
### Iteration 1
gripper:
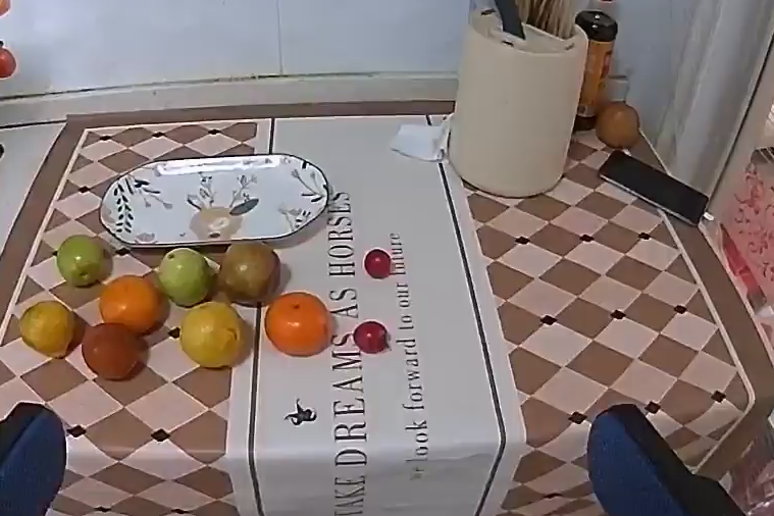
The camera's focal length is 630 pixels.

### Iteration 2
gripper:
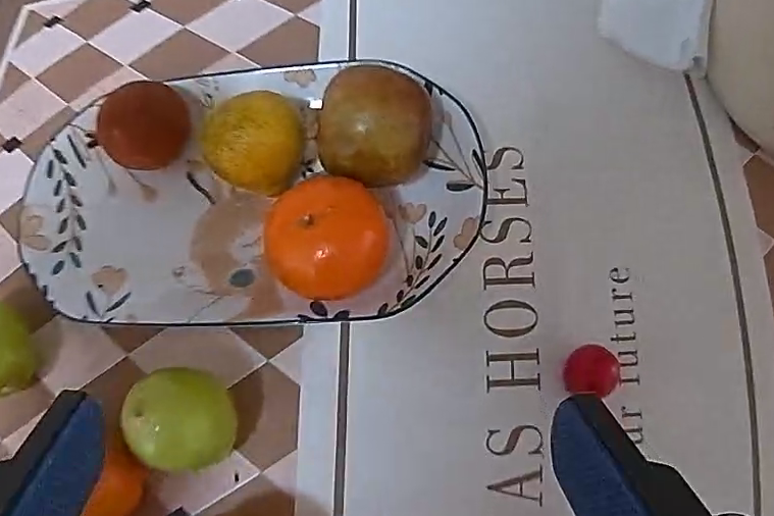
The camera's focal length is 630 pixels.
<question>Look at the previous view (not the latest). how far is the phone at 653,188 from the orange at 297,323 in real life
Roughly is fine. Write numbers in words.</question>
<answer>fifty-three centimetres</answer>
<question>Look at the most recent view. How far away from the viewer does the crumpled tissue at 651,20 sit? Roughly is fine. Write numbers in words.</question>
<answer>thirty-seven centimetres</answer>
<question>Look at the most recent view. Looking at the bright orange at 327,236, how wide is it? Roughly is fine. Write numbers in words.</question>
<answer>six centimetres</answer>
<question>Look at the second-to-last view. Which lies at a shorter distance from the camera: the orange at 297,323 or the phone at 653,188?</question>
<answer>the orange</answer>
